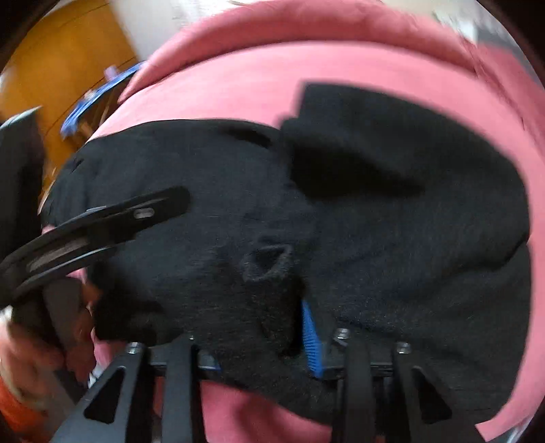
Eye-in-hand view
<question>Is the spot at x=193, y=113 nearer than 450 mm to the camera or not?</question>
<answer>yes</answer>
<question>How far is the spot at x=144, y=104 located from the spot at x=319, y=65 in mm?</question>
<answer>527 mm</answer>
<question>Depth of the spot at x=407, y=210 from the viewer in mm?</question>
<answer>124 mm</answer>
